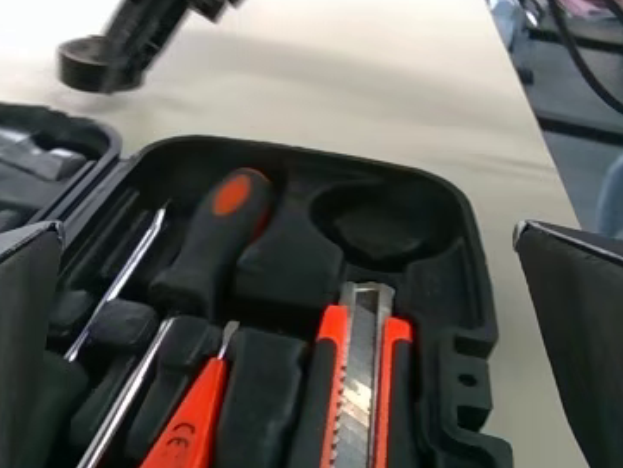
**Question:** Estimate the extra distance from the camera to point [83, 69] compared with point [392, 427].
**Answer:** 188 millimeters.

**Question:** what is distance between point [392, 427] and point [492, 161]
**Answer:** 217 millimeters.

**Question:** What distance is point [492, 161] from the camera at?
**Answer:** 370 millimeters.

**Question:** How far does the camera sit from point [297, 449]?
**Answer:** 176 millimeters.

**Question:** From this vantage point, how far off is point [73, 208]?
**Answer:** 245 millimeters.

**Question:** How far is point [463, 439] to point [413, 320]?
**Answer:** 53 millimeters.

